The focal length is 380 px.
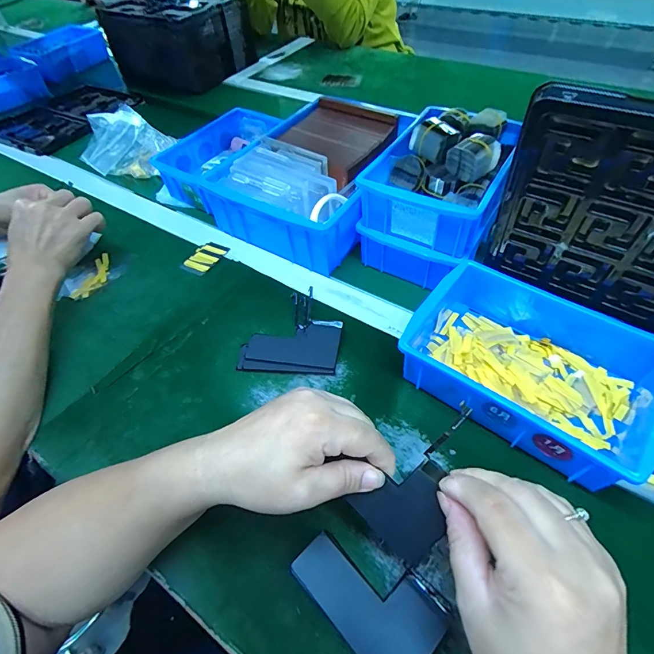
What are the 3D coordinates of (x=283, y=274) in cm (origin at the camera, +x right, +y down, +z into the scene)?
(-5.6, -6.7, 48.6)

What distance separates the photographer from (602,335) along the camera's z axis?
0.349 metres

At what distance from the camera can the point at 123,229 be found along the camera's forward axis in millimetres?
565

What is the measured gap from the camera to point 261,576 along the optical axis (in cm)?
28.8

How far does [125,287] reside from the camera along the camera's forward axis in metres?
0.495

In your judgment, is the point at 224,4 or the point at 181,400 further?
the point at 224,4

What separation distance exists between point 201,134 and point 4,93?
2.234ft

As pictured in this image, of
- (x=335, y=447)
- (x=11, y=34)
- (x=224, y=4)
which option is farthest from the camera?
(x=11, y=34)

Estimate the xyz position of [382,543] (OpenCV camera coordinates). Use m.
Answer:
(0.043, 0.170, 0.296)

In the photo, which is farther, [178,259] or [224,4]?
[224,4]

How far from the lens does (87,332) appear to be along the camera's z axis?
0.450m

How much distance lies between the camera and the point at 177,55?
0.854 m

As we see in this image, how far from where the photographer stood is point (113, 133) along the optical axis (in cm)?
59.7

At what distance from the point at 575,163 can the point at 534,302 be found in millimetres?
153

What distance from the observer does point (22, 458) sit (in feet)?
1.179

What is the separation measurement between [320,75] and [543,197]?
79.2 centimetres

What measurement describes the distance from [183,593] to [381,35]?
141.3 centimetres

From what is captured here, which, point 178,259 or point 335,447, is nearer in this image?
point 335,447

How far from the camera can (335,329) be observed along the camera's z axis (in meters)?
0.415

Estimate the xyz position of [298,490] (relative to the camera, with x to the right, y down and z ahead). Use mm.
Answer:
(-16, 91, 211)

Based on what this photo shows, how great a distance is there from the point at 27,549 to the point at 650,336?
0.496m

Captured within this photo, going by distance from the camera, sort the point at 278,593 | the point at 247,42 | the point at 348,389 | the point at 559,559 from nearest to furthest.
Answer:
1. the point at 559,559
2. the point at 278,593
3. the point at 348,389
4. the point at 247,42

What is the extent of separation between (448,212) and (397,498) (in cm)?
26.2
